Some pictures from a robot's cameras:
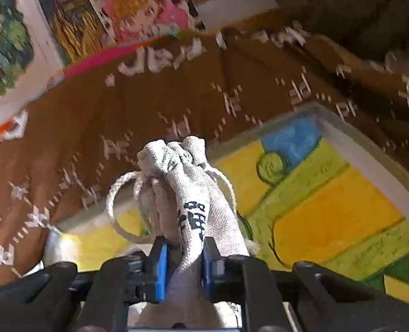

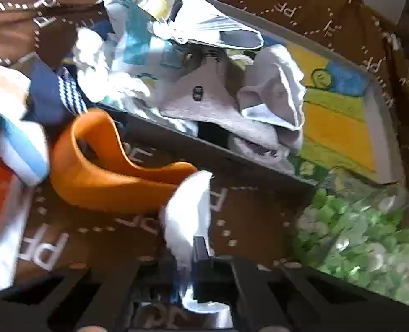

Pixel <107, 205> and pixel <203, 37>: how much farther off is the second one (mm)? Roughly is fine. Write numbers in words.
sixty millimetres

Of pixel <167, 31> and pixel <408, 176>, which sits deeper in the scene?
pixel <408, 176>

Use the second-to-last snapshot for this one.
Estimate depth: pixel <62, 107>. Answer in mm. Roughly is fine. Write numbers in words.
four hundred ninety-six millimetres

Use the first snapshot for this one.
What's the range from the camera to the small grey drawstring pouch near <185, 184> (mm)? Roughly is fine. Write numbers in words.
one hundred fifty millimetres

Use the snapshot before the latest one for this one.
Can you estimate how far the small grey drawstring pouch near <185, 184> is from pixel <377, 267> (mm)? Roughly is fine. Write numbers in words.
one hundred eighty-two millimetres

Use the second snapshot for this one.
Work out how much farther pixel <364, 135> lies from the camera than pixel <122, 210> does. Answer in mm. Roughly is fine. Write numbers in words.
one hundred seventy-eight millimetres

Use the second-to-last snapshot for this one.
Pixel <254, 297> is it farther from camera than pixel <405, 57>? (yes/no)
no

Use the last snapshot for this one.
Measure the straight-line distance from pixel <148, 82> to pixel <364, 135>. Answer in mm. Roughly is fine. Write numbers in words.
two hundred ninety-one millimetres

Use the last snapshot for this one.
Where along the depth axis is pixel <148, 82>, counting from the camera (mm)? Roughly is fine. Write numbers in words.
two hundred sixty-two millimetres

